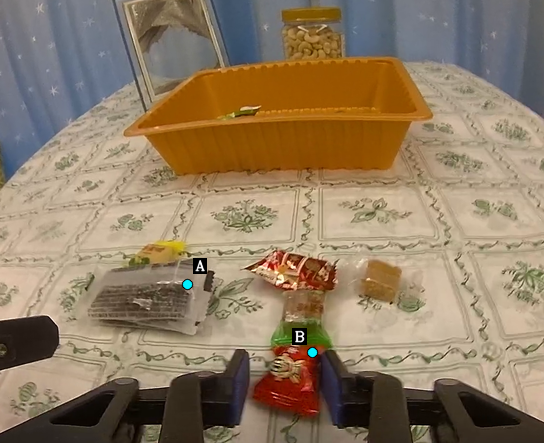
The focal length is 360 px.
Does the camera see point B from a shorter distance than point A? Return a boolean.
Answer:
True
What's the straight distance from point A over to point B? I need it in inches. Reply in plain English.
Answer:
They're about 3.2 in apart.
